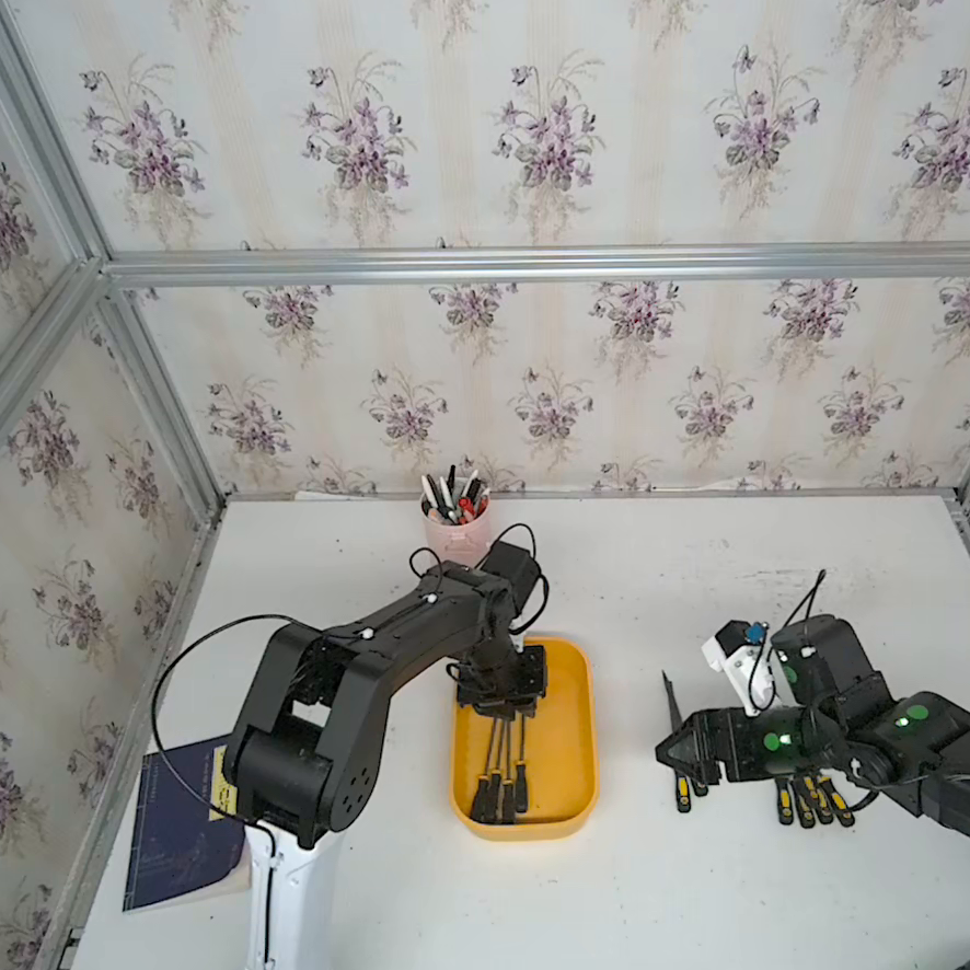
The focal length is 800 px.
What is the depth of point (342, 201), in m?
0.931
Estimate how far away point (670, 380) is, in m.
1.130
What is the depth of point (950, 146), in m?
0.894
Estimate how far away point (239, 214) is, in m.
0.935
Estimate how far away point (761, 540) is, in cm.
119.0
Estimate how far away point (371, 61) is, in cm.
82.3
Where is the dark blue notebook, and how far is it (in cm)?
(177, 851), 87.0 cm
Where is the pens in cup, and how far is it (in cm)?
(445, 499), 109.1 cm
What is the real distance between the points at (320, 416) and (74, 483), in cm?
33.3
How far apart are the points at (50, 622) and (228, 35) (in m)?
0.651
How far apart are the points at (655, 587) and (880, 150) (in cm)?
59.2
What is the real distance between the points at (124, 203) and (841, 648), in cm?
91.7
